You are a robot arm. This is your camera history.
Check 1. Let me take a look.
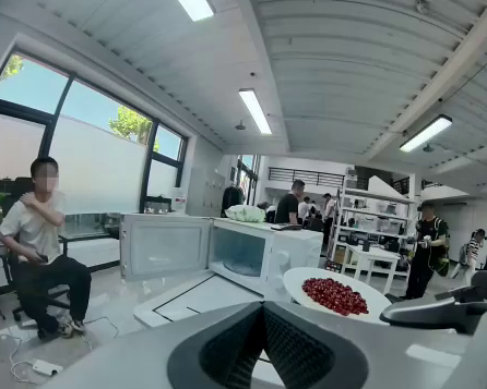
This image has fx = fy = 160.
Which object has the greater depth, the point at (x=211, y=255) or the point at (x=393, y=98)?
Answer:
The point at (x=393, y=98) is farther.
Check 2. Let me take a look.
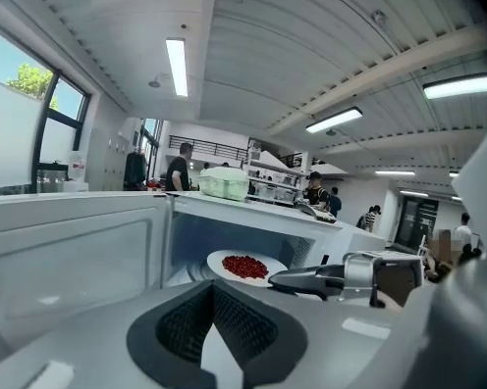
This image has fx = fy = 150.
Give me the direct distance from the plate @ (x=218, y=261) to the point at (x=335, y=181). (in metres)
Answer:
6.94 metres
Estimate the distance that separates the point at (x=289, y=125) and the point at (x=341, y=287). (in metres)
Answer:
I get 3.68 metres.
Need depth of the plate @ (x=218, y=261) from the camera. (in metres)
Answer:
Its depth is about 0.25 metres.
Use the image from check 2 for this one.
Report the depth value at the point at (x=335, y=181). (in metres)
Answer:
Roughly 5.96 metres.
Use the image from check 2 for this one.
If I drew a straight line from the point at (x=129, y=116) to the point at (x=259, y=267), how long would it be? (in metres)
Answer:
Straight line: 4.35 metres.
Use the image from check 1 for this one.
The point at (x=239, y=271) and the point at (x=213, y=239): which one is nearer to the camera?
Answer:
The nearer one is the point at (x=239, y=271).
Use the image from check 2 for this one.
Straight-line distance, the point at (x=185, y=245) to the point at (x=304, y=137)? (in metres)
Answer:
My estimate is 4.46 metres.
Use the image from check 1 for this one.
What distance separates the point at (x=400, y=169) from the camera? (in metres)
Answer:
Around 3.10 metres.
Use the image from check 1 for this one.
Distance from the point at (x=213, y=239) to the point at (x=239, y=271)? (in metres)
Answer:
About 0.19 metres, straight-line.
